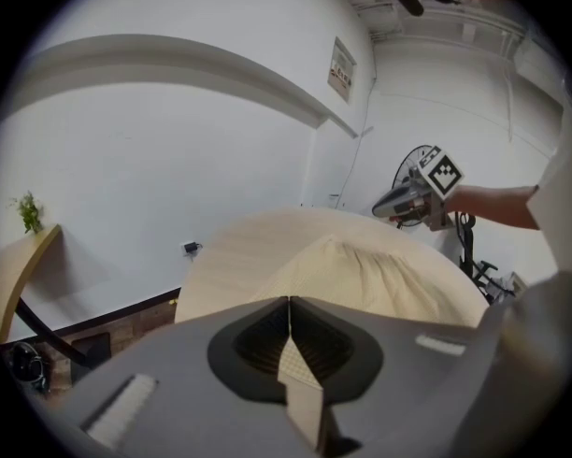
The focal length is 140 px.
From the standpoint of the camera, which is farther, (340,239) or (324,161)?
(324,161)

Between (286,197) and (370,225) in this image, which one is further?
(286,197)

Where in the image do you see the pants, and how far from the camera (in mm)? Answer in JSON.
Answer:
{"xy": [364, 277], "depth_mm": 294}

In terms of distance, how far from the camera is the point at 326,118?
3.350 feet

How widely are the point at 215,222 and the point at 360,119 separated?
5.931 ft

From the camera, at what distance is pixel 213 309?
0.19 m

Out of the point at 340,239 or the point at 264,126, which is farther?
the point at 264,126

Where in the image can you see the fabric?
(299, 375)

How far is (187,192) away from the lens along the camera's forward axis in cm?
67.7

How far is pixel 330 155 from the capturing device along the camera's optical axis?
4.148 feet

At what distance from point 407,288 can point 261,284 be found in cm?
32.5

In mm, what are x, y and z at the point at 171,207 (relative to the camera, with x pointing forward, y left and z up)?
(648, 622, 113)

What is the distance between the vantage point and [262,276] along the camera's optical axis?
0.27m

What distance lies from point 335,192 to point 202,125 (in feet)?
4.68

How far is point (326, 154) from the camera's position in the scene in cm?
123.5

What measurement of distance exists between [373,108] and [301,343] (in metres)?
2.12

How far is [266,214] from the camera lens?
56.1 centimetres

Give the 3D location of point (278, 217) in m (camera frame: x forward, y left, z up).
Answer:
(0.550, 0.031, 0.046)

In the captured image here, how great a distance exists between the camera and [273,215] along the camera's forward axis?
56.1cm
